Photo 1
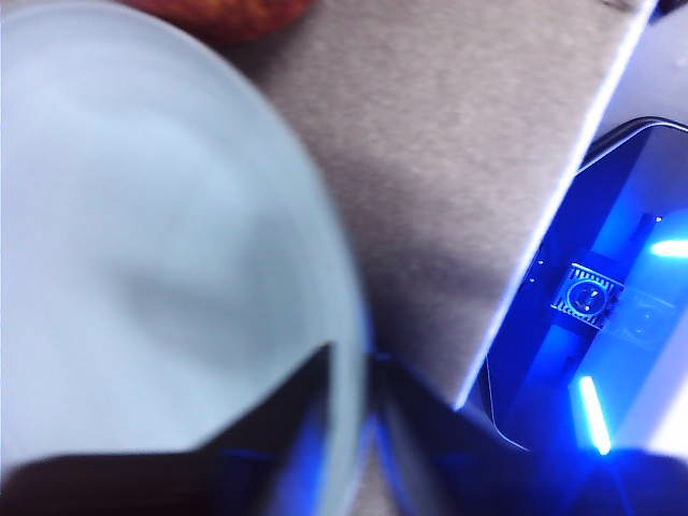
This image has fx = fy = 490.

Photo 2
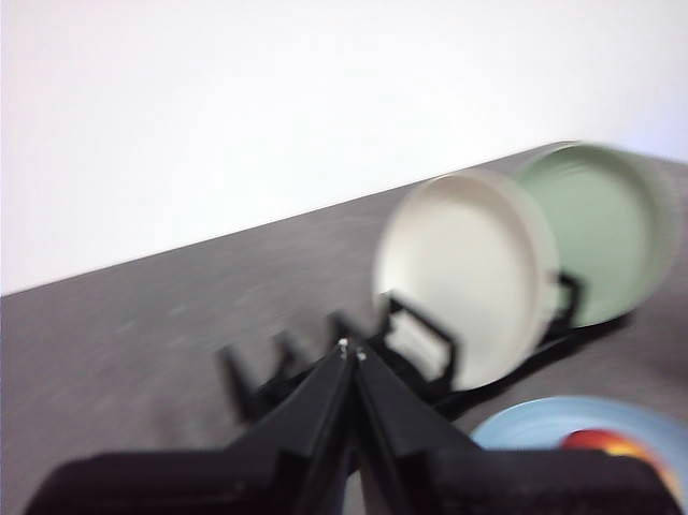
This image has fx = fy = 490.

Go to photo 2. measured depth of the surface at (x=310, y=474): 7 centimeters
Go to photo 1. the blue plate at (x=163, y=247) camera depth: 18 centimeters
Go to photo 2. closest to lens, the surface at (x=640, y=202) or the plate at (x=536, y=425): The plate at (x=536, y=425)
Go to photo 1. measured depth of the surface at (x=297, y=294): 16 centimeters
